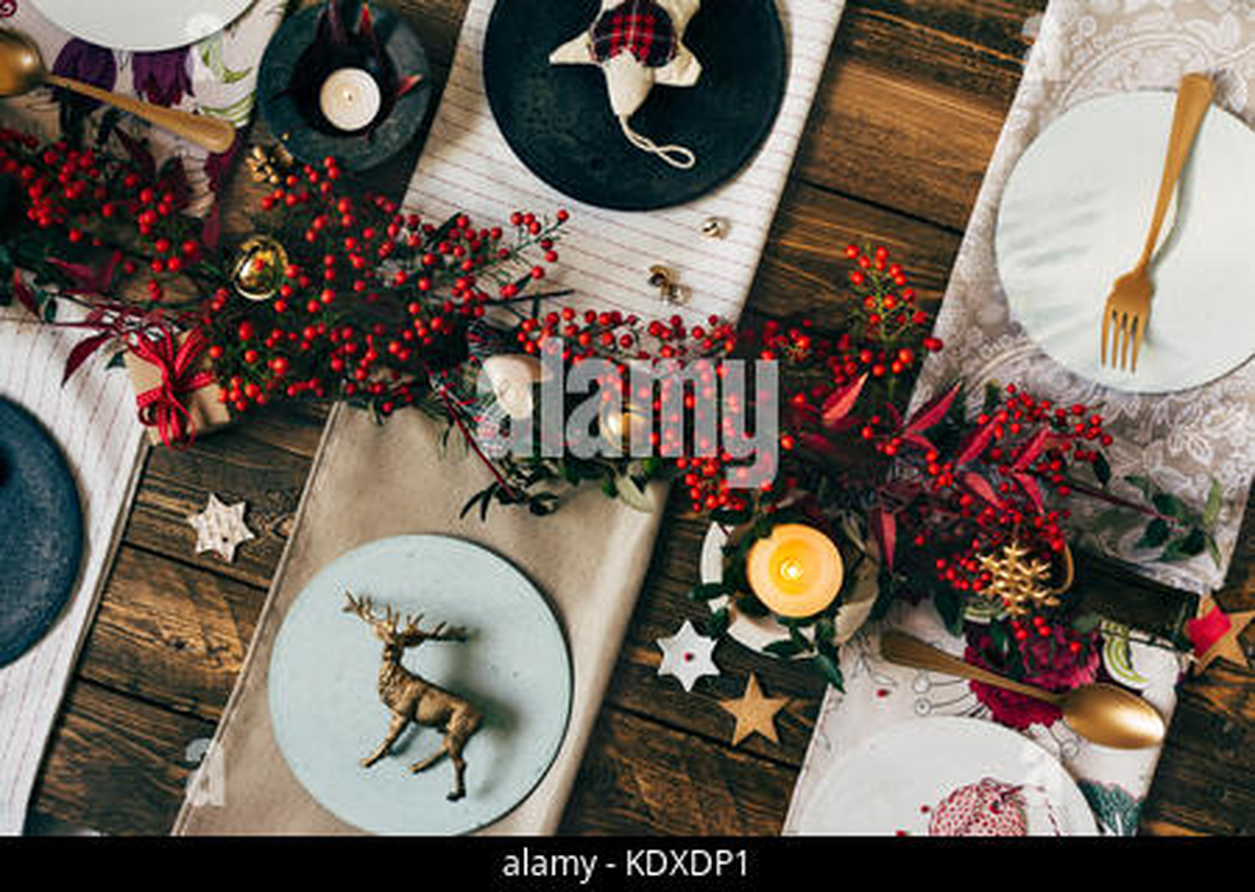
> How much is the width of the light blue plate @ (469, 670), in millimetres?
roughly 206 mm
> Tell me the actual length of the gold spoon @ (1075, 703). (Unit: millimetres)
Approximately 193 mm.
